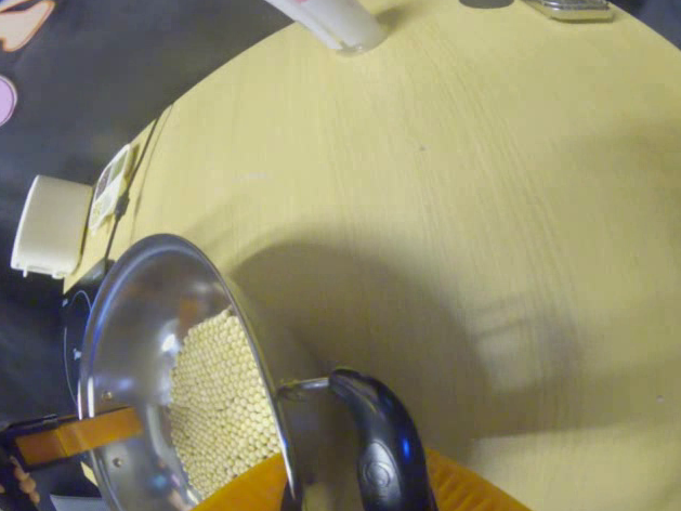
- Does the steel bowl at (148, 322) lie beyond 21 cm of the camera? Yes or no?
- yes
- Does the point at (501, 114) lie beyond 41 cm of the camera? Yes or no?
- no
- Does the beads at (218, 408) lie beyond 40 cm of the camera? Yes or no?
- no
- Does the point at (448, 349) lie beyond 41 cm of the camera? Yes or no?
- no
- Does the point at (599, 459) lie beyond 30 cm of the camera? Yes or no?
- no
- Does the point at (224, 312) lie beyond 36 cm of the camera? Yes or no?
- no
